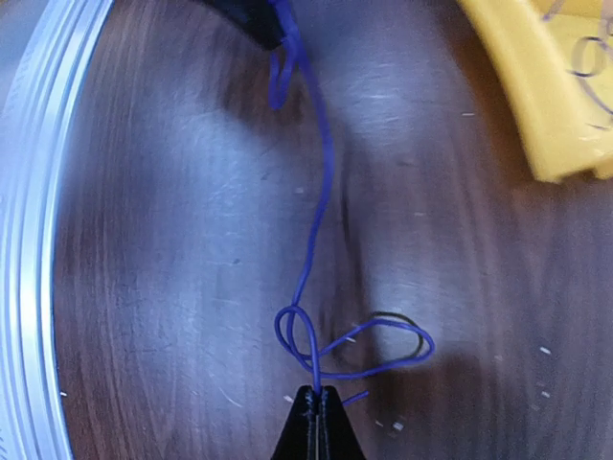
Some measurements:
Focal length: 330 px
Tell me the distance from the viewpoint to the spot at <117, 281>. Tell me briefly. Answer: Estimated at 15.1 cm.
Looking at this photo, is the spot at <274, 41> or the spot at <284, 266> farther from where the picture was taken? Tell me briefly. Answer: It would be the spot at <284, 266>.
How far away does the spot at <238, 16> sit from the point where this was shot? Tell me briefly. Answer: Maybe 11.4 cm.
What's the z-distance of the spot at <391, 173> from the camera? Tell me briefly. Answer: 14.0 cm.
